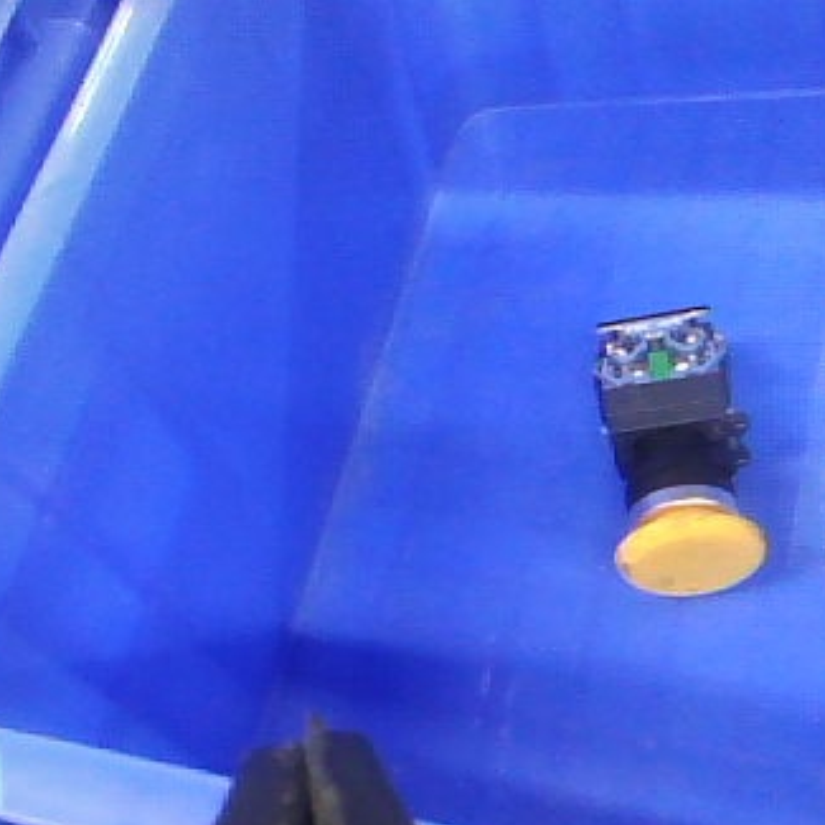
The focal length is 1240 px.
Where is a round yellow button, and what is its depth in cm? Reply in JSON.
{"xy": [689, 549], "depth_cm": 30.7}
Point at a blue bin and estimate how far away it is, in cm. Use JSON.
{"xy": [255, 468], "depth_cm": 33.9}
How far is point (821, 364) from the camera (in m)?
0.345
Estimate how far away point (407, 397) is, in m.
0.395
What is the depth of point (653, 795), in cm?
30.8
